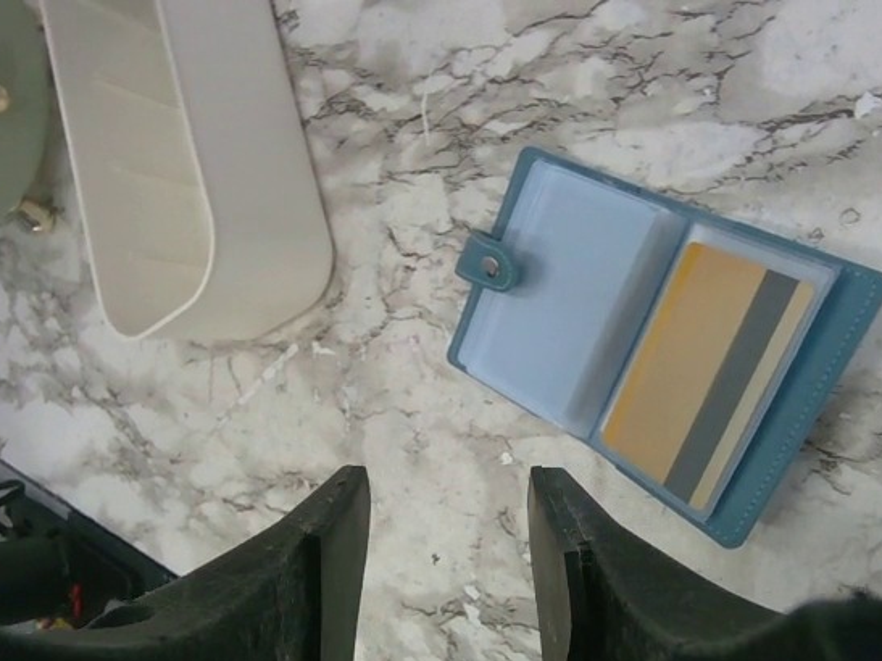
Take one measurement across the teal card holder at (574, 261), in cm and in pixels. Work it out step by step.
Physical span ≈ 10.1 cm
Edges: (580, 437), (709, 212)
Span in the image = sqrt((709 - 580)^2 + (437 - 212)^2) = 259 px
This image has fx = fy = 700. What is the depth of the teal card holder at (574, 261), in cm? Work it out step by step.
Depth = focal length * physical span / span in the image = 700 * 10.1 / 259 = 27.3 cm
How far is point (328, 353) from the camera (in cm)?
38.2
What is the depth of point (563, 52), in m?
0.298
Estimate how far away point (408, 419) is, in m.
0.352
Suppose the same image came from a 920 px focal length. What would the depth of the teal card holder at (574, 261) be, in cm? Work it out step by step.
Depth = focal length * physical span / span in the image = 920 * 10.1 / 259 = 35.9 cm
